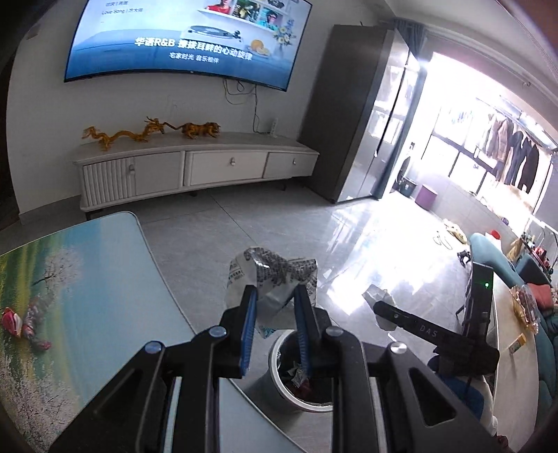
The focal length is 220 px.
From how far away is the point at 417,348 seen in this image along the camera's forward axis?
0.808m

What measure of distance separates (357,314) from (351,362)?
1002 millimetres

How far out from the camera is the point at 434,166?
282.6 cm

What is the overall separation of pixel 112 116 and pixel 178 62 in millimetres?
481

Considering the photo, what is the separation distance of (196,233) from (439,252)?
231.0cm

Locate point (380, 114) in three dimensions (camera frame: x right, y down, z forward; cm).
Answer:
(88.6, -102.4, 146.1)

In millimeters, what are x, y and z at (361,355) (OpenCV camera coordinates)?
(30, 43, 63)

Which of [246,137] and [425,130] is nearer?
[246,137]

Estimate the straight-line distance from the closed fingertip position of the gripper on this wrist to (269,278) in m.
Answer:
0.010

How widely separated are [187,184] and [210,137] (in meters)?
0.349

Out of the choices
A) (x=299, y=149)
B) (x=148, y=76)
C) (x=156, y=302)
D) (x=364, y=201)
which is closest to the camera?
(x=156, y=302)

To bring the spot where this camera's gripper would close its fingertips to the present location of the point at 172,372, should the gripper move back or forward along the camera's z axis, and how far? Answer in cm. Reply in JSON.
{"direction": "back", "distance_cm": 6.7}

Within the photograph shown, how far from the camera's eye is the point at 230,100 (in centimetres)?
127.2

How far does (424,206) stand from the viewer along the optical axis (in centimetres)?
297.9

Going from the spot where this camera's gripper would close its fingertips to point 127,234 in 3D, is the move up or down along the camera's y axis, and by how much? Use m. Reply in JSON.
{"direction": "up", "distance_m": 0.035}

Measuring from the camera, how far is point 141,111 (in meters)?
0.912

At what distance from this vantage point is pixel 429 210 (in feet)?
9.884

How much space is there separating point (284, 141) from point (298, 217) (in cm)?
64.8

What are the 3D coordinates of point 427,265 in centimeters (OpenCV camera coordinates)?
(130.3, 26.3, 150.7)

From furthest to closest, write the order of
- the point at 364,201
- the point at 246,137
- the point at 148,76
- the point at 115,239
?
the point at 364,201 > the point at 246,137 > the point at 148,76 > the point at 115,239

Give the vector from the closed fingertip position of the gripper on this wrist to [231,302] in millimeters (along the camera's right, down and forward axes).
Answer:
(-29, 9, 1)

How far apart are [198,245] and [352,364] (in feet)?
3.475

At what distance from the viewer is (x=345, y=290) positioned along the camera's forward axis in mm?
1051

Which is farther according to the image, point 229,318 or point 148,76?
point 148,76

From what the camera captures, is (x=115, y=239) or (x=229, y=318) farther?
(x=115, y=239)

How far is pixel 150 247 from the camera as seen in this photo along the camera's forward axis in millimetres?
921

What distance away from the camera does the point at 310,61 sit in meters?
1.428
